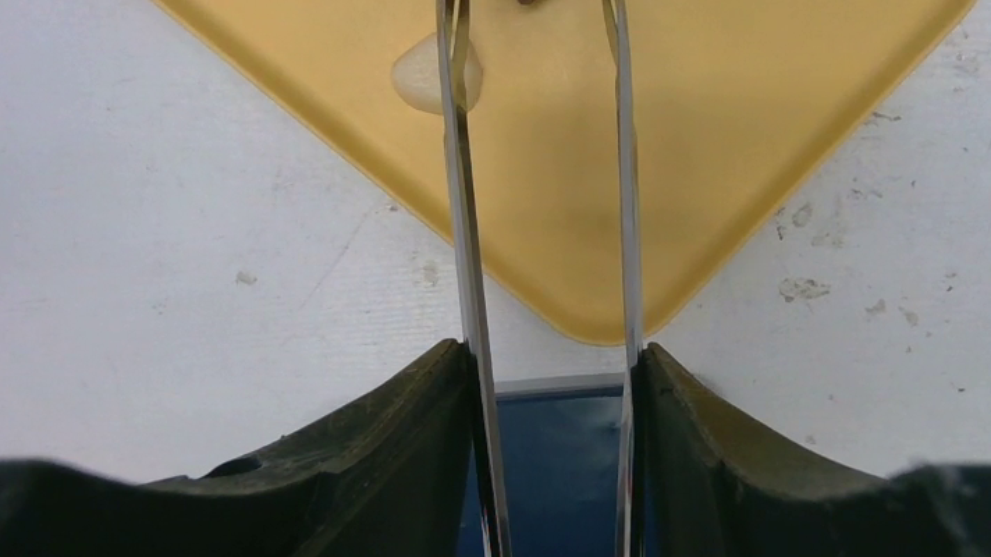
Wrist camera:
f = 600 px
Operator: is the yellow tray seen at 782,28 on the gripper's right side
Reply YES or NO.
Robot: YES
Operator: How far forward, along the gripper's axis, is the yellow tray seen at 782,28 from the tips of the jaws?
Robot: Roughly 13.9 centimeters.
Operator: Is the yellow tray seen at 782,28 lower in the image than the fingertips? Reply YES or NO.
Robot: NO.
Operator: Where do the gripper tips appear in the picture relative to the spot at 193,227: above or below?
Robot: Below.
